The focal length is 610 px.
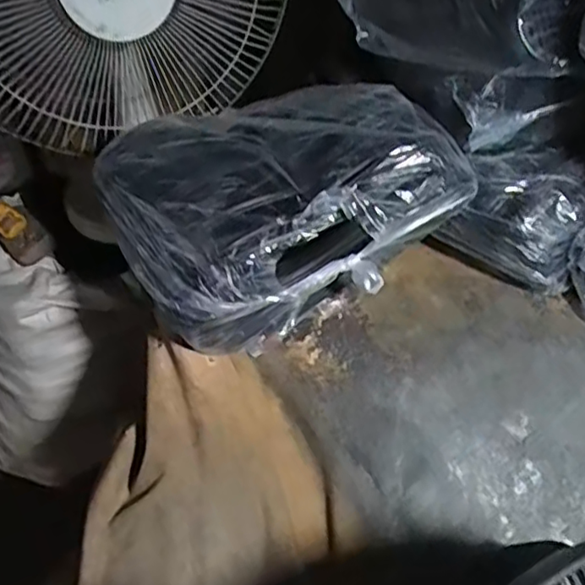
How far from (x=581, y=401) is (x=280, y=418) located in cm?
24.2

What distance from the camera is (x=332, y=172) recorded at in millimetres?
509

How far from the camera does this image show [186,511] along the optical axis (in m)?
0.437

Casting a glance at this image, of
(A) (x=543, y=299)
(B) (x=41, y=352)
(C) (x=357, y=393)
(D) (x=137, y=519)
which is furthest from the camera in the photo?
(B) (x=41, y=352)

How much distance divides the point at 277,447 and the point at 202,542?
9.3 cm

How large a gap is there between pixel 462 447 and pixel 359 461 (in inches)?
3.14

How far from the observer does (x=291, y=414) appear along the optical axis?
50.1 centimetres

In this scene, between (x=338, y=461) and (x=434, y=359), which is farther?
(x=434, y=359)

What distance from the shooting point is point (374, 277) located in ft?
1.617

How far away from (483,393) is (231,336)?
0.702 feet

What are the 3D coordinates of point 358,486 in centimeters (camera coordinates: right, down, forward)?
(4.8, 14.3, 45.2)

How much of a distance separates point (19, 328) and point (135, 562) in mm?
465

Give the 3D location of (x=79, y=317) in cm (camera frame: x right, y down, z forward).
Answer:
(-28.3, 3.3, 81.3)

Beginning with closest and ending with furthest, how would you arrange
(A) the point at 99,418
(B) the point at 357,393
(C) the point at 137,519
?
1. (C) the point at 137,519
2. (B) the point at 357,393
3. (A) the point at 99,418

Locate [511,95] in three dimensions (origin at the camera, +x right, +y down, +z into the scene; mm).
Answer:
(182, -163, 506)

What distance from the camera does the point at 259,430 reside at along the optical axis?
0.496 metres

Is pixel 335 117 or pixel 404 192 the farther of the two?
pixel 335 117

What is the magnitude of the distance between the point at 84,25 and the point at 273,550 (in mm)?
466

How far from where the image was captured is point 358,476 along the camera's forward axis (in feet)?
1.497

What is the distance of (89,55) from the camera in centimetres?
60.6

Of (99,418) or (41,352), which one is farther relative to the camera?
(99,418)

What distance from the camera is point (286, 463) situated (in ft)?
1.557

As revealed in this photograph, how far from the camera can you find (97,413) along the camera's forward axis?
920mm
